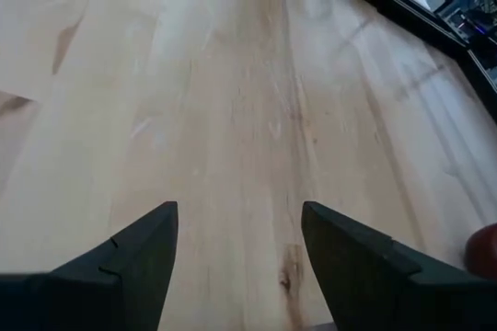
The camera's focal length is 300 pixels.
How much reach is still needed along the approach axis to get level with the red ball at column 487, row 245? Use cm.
8.6 centimetres

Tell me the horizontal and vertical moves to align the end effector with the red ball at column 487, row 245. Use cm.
Right by 18.9 centimetres; down by 7.6 centimetres

